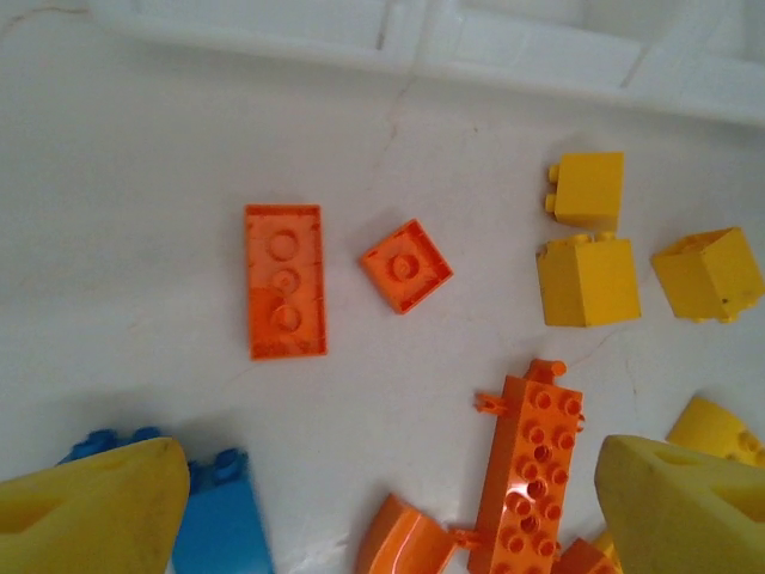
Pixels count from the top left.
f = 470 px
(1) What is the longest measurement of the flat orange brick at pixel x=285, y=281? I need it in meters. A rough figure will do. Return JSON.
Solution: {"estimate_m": 0.06}
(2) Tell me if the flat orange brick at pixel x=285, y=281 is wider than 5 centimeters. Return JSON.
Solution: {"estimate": false}
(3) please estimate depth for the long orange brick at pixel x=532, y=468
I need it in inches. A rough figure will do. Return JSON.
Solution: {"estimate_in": 8}
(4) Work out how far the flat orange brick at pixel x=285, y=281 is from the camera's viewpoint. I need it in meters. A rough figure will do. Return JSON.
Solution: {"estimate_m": 0.20}
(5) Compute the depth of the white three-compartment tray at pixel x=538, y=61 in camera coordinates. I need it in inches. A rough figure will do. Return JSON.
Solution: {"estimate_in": 8}
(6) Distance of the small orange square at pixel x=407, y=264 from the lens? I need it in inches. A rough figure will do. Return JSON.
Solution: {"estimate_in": 8}
